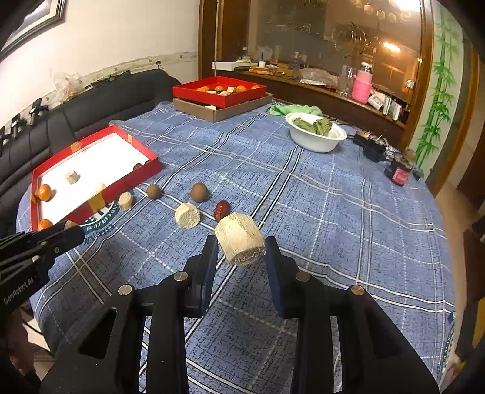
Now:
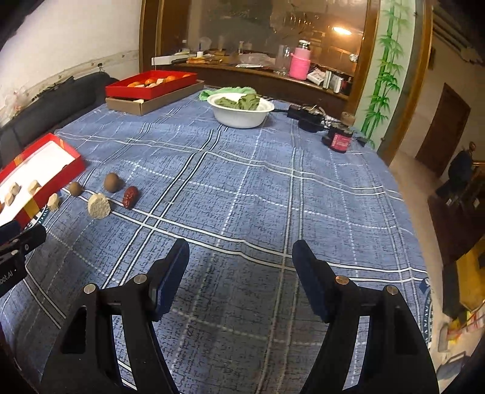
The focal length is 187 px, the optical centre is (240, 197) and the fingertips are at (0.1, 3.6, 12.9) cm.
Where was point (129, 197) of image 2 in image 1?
[221, 211]
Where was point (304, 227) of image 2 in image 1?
[372, 257]
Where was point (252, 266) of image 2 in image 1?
[334, 288]
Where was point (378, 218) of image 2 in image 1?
[426, 253]
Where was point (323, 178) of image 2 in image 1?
[387, 212]
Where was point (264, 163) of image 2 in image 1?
[340, 192]
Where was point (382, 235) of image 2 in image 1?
[428, 270]
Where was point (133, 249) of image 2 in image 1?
[227, 264]
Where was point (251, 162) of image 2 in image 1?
[329, 189]
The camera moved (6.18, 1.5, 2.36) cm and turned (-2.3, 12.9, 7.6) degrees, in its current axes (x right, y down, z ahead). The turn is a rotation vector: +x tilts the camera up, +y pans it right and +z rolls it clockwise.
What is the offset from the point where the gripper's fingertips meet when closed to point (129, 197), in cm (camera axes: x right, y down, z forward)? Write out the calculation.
Same point in image 1: (221, 211)
Lens distortion: too large to triangulate
Depth ≈ 19.5 cm
Right of the camera ≈ -13.2 cm
Down from the camera ≈ 0.0 cm
Offset = (right, down, depth) - fingertips = (-13.2, 0.0, 19.5) - (0.1, 3.6, 12.9) = (-13.3, -3.6, 6.6) cm
Between the fingers? no
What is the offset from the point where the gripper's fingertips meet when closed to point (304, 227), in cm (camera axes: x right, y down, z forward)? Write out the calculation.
Same point in image 1: (372, 257)
Lens distortion: too large to triangulate
Depth ≈ 20.6 cm
Right of the camera ≈ 7.5 cm
Down from the camera ≈ 3.5 cm
Offset = (right, down, depth) - fingertips = (7.5, 3.5, 20.6) - (0.1, 3.6, 12.9) = (7.4, -0.1, 7.7) cm
Between the fingers? no
